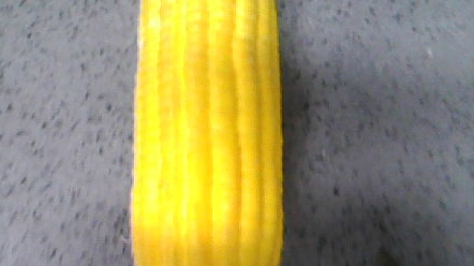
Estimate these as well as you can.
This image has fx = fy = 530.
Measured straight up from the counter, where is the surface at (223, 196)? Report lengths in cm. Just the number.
4.5
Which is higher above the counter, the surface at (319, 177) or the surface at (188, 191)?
surface at (188, 191)
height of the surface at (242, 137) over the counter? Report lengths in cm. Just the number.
4.4
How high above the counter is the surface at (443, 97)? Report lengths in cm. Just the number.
0.0
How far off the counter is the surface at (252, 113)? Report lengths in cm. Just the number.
4.4
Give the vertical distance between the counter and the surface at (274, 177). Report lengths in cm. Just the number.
3.9
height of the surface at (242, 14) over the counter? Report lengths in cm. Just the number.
4.4
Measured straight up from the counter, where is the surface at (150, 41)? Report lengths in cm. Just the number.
3.6
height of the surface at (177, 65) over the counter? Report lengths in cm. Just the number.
4.3
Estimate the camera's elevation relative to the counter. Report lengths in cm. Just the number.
20.4
